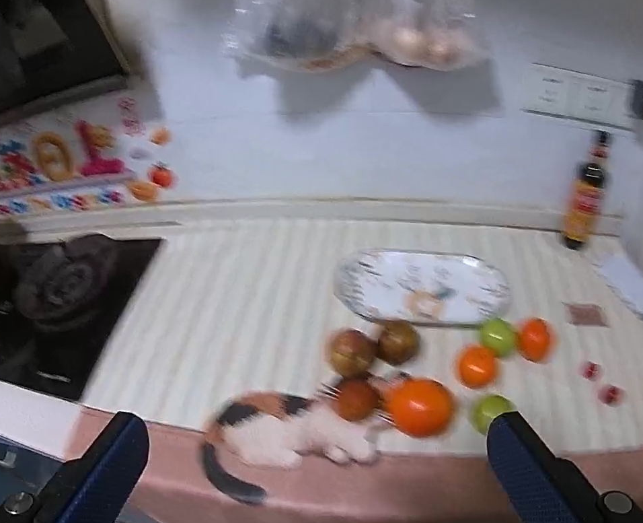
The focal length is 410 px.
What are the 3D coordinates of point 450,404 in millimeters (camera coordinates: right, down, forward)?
(158, 170, 461)

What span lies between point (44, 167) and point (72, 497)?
101.5 cm

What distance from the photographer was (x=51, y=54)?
0.521 metres

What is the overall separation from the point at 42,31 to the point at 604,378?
1039 mm

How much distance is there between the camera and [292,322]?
25.47 inches

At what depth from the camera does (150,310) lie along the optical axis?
0.688m

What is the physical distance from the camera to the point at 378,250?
0.712 meters

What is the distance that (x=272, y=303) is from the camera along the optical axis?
2.233ft

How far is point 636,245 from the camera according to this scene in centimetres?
71.2

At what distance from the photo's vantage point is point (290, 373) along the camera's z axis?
57.6cm

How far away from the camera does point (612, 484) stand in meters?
0.386

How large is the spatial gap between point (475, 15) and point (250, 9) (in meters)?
0.295

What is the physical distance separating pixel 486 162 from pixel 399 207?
0.636 feet

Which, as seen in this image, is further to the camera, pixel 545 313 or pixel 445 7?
pixel 545 313

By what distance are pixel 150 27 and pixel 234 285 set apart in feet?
1.615

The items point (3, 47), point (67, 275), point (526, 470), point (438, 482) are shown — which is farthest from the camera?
point (67, 275)

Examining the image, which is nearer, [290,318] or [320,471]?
[320,471]

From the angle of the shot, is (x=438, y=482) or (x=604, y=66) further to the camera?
(x=604, y=66)

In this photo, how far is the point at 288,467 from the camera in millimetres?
470

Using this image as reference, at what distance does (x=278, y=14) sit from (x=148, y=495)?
67.6 cm

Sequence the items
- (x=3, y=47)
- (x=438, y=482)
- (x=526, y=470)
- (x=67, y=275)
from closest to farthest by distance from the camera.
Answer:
(x=526, y=470) < (x=438, y=482) < (x=3, y=47) < (x=67, y=275)

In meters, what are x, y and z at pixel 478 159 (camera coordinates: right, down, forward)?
(0.289, -0.191, 0.710)

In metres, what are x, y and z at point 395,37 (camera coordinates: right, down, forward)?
(0.100, -0.305, 0.496)
